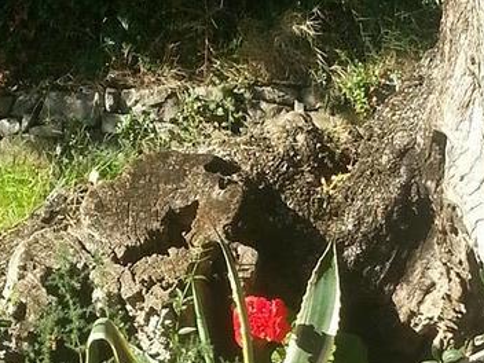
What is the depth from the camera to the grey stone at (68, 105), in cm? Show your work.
Edge pixels: (41, 108), (102, 109)
Actual size across the view ≈ 33.1 cm
Size in pixels = √((102 − 41)² + (109 − 108)²) = 61 px
Focal length ≈ 1270 px
Distance = focal length × actual size / size in pixels = 1270 × 33.1 / 61 = 689.1 cm
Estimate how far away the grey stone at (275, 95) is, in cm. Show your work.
Edge pixels: (254, 91), (296, 101)
Actual size across the view ≈ 22.5 cm
Size in pixels = √((296 − 254)² + (101 − 91)²) = 43 px
Distance = focal length × actual size / size in pixels = 1270 × 22.5 / 43 = 664.5 cm
